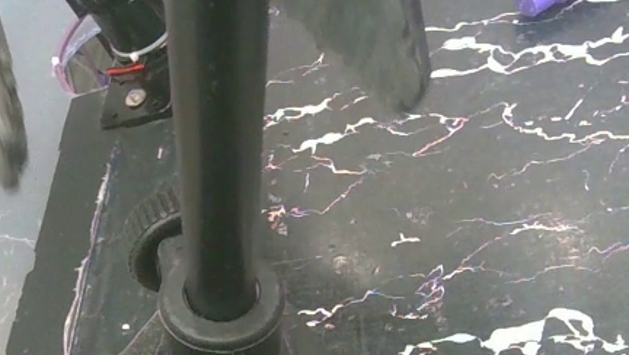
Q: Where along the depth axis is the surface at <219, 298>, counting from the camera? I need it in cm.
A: roughly 10.1 cm
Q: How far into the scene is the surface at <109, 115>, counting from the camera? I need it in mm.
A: roughly 532 mm
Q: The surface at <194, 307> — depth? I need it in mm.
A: roughly 104 mm
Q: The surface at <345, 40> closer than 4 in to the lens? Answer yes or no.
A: no
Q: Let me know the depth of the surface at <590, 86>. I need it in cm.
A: roughly 40.5 cm
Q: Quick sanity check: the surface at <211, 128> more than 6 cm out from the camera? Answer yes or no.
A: yes
